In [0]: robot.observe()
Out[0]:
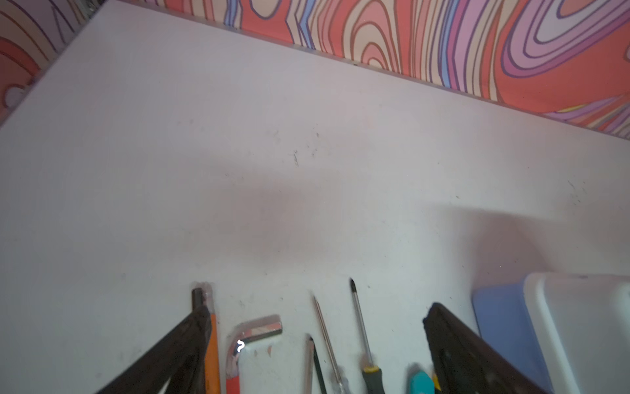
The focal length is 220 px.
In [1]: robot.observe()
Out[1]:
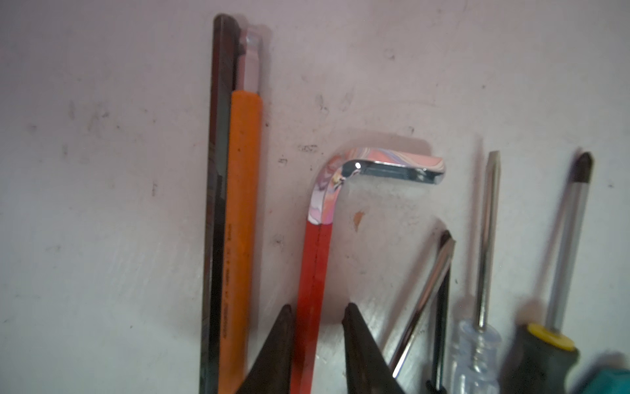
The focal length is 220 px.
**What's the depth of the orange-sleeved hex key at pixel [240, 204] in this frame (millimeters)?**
84

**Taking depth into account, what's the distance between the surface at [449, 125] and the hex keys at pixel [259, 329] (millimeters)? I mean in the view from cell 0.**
416

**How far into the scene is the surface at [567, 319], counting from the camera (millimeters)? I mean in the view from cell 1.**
106

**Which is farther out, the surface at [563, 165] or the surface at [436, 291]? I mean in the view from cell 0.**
surface at [563, 165]

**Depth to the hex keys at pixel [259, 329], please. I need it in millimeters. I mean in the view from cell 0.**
209

